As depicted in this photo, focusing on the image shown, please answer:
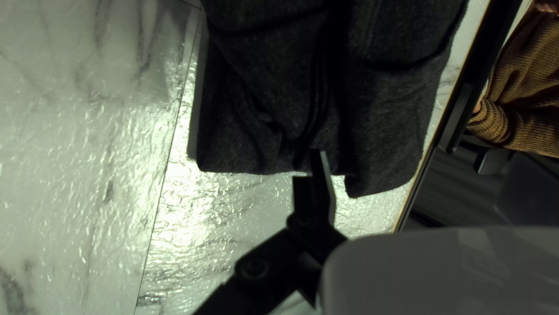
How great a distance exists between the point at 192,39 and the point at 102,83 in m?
0.051

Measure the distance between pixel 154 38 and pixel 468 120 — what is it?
382 mm

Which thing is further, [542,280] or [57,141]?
[57,141]

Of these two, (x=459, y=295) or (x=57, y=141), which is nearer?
(x=459, y=295)

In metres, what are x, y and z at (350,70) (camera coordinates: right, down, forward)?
(0.034, -0.048, 0.159)

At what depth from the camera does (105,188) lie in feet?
0.575

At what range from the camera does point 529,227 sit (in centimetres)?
8.3

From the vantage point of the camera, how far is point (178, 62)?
17.3cm

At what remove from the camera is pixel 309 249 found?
0.100m

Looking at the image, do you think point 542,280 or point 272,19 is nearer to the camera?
point 542,280

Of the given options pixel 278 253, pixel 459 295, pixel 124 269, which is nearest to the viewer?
pixel 459 295

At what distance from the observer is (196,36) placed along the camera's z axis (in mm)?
174

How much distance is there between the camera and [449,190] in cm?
165.2

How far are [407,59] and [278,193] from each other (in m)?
0.144

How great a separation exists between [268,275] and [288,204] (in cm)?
18.0

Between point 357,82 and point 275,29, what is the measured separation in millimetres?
49

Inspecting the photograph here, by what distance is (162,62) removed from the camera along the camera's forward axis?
0.168 m

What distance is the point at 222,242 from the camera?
0.799 ft

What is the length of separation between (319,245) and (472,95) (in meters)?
0.387

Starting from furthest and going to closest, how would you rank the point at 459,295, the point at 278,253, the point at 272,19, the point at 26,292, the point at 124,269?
1. the point at 124,269
2. the point at 26,292
3. the point at 272,19
4. the point at 278,253
5. the point at 459,295

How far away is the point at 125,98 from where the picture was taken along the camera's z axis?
0.164 m

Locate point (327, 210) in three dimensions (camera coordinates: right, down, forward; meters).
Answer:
(0.016, 0.016, 0.112)

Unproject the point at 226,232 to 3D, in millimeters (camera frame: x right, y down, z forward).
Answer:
(-42, 50, 242)
